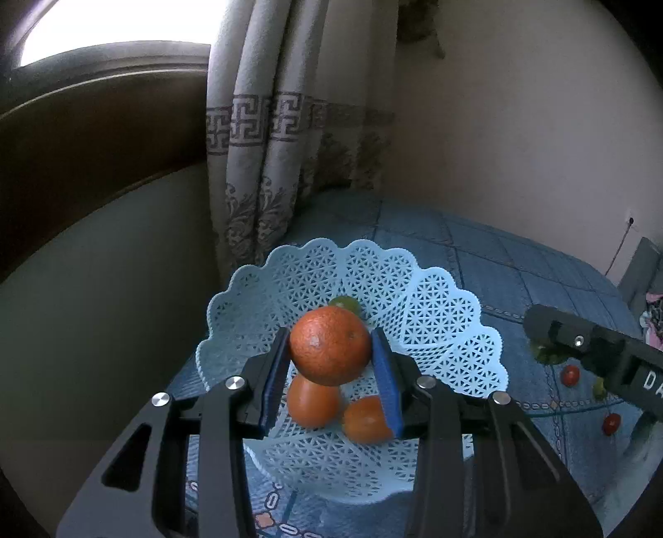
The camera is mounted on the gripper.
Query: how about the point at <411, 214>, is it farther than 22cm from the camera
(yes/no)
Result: yes
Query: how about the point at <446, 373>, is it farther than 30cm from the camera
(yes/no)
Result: no
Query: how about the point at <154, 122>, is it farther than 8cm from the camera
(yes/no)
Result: yes
